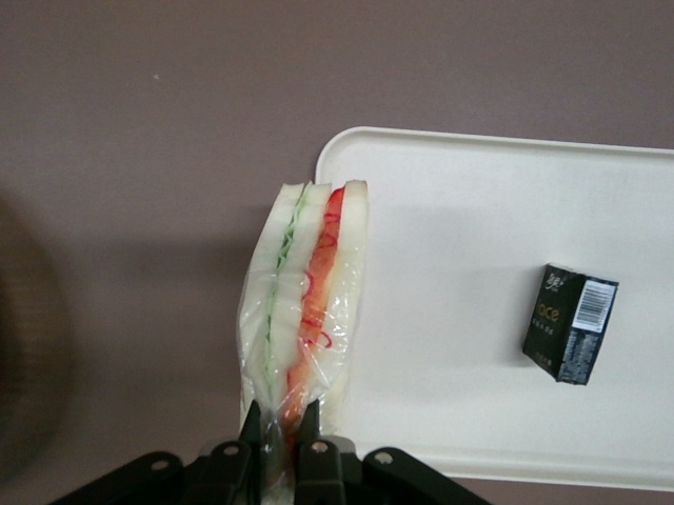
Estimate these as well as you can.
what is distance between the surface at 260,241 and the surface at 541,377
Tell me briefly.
A string stretched from the surface at 260,241 to the surface at 541,377 would measure 27.0 centimeters.
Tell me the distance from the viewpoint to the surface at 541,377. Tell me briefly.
In this image, the depth of the surface at 541,377 is roughly 32.8 centimeters.
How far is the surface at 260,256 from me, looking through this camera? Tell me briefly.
The camera sees the surface at 260,256 at a depth of 17.0 centimeters.
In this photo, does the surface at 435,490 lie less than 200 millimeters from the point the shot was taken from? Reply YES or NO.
YES
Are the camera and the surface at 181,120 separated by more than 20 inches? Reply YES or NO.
NO
